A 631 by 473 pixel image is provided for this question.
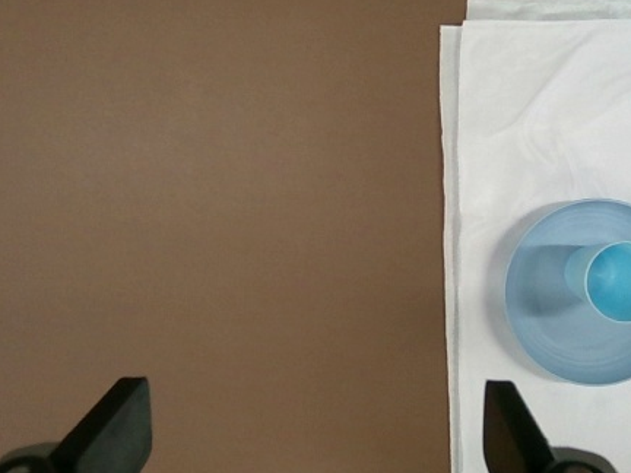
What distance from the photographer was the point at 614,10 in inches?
22.67

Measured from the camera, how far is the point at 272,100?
614 millimetres

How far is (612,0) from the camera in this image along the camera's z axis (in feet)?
1.89

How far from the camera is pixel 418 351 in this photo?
62.5 centimetres

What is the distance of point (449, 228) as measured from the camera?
24.02 inches

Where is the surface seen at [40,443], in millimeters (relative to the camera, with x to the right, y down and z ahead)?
(-306, 229, 664)

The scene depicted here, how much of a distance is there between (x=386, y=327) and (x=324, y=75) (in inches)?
11.18

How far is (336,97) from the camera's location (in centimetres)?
60.8

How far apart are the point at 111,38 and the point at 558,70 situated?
1.604ft

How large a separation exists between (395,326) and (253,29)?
1.178ft

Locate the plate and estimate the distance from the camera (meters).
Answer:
[551,329], 0.600 meters

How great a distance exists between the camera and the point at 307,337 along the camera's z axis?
24.92 inches

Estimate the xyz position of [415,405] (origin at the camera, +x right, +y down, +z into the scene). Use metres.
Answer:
(0.111, 0.185, 0.630)

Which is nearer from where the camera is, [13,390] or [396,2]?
[396,2]

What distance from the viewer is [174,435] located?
653mm

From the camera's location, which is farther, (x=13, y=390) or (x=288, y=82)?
(x=13, y=390)

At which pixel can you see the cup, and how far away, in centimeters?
(625, 282), 55.6 centimeters

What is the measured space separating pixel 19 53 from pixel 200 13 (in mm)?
206
